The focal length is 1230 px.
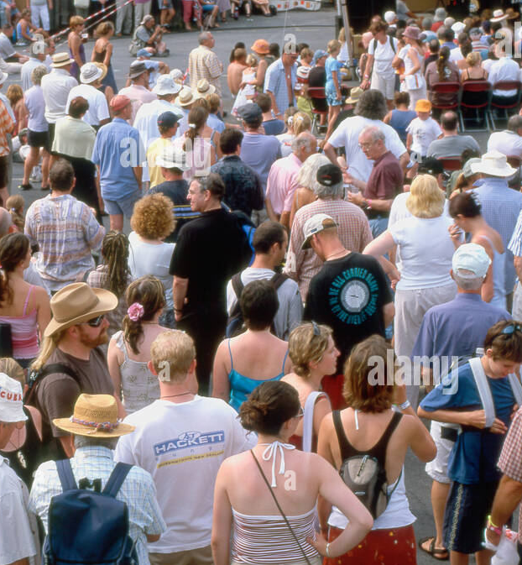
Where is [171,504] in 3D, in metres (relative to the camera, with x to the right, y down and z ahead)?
(-0.33, 0.80, 4.53)

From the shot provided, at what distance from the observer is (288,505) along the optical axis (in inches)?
161

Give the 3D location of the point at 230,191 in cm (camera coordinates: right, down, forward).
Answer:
(-19, -57, 770)

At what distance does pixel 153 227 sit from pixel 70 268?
0.83 meters

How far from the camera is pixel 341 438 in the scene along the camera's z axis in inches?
176

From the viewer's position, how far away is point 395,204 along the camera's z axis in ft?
23.4

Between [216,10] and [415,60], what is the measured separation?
1130cm

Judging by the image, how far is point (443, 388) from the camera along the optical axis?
508 cm

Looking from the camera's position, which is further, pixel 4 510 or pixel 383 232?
pixel 383 232

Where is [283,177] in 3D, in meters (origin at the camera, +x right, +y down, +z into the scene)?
(0.15, -0.71, 8.37)

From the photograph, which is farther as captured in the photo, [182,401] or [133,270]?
[133,270]

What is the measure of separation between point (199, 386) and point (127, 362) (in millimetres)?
1759

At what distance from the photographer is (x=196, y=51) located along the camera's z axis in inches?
511

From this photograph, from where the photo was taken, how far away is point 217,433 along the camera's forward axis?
14.8 feet

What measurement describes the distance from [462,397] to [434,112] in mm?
10297

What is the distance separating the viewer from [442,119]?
29.3 feet

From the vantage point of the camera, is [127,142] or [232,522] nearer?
[232,522]

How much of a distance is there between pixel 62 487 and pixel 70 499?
0.09 meters

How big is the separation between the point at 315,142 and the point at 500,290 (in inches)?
82.6

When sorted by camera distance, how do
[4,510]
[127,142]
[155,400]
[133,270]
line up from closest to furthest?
1. [4,510]
2. [155,400]
3. [133,270]
4. [127,142]

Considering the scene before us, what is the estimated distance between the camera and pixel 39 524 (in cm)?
418

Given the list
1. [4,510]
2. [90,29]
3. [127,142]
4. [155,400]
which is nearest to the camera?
[4,510]

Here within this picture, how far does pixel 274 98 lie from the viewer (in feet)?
40.7
